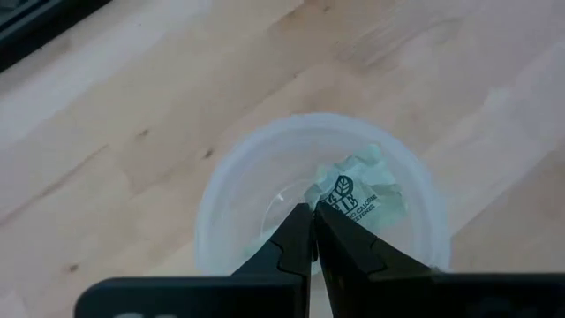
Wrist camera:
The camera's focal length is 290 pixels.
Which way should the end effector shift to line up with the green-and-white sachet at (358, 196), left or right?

Right.

